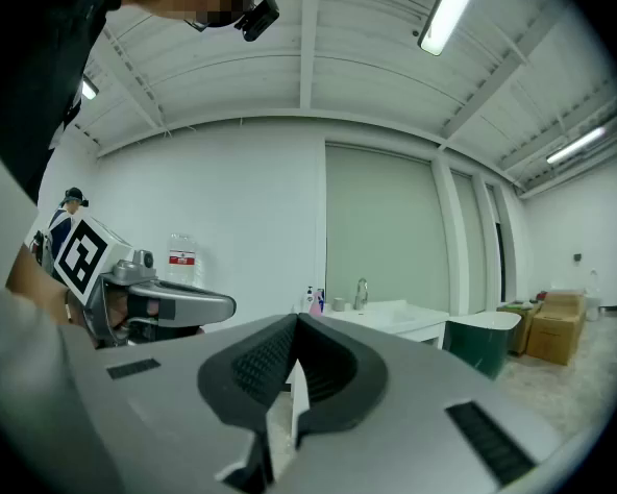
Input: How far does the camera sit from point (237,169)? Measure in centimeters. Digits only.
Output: 135.8
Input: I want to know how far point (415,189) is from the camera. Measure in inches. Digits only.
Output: 66.7
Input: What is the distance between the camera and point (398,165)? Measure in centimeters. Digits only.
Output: 173.3
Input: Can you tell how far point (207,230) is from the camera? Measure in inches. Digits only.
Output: 48.6
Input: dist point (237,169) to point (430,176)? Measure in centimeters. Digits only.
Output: 245.8
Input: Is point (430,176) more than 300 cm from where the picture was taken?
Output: no
